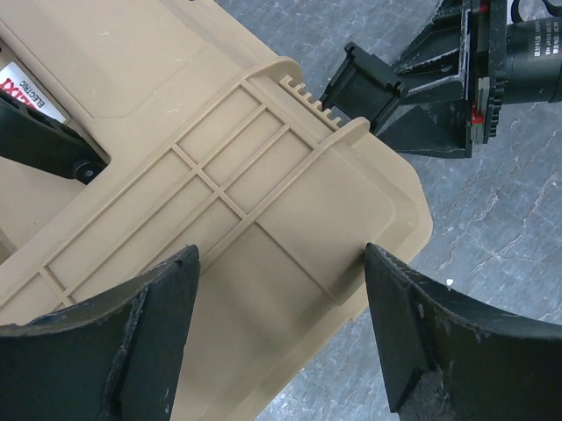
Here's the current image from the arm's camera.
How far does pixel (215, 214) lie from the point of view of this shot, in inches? 6.7in
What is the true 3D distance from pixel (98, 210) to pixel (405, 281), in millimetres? 151mm
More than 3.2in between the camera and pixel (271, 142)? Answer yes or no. Yes
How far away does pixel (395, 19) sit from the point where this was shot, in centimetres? 42.9cm
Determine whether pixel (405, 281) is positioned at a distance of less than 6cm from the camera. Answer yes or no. No
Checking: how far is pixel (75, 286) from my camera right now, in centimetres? 16.3cm
